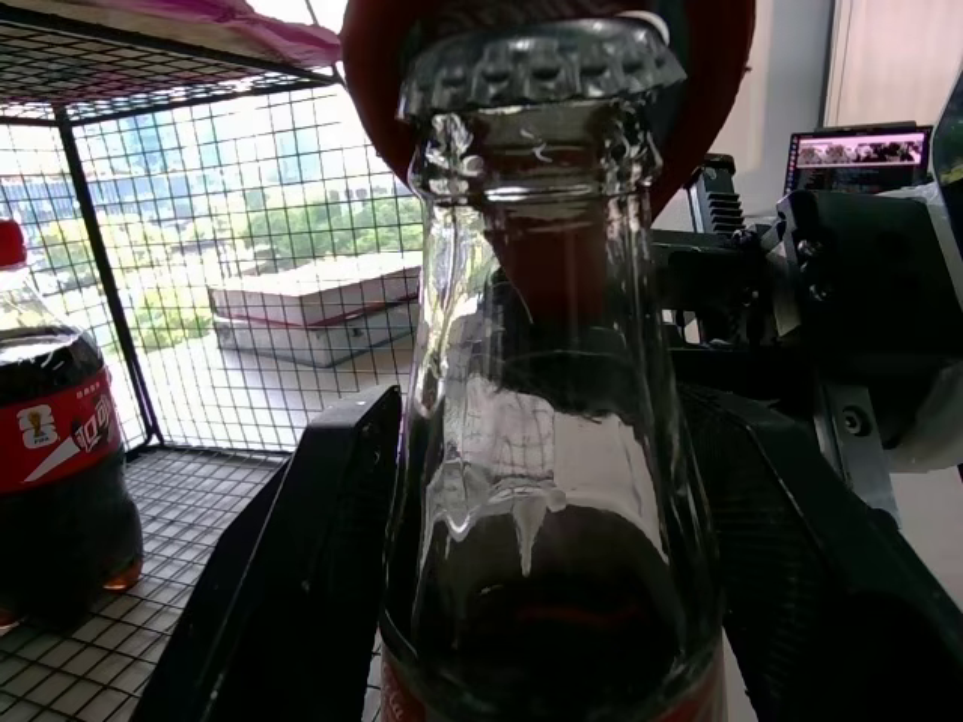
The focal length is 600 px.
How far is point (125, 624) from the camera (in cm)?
22.9
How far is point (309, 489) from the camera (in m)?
0.067
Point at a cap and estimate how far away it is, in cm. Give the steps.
Location: (11, 236)
Endpoints: (13, 221), (13, 265)
Size in pixels = 265 - 221 = 44 px
Actual size ≈ 1.5 cm
Depth = focal length · actual size / size in pixels = 600 · 1.5 / 44 = 20.5 cm
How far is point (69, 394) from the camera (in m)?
0.207
